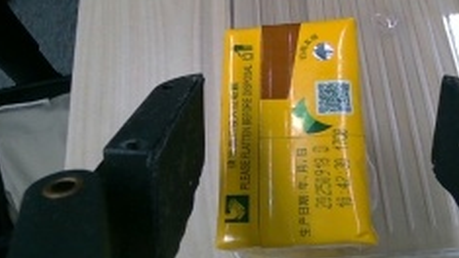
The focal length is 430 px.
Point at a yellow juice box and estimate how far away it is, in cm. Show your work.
Position in the image: (292, 165)
Edges: (287, 24), (297, 245)
Span in pixels = √((297 − 287)² + (245 − 24)²) = 221 px
Actual span ≈ 6.1 cm
Distance from the camera = focal length × actual span ÷ span in pixels = 430 × 6.1 ÷ 221 = 11.9 cm
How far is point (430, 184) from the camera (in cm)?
21.3
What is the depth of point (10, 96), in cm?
48.1
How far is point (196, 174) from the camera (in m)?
0.108
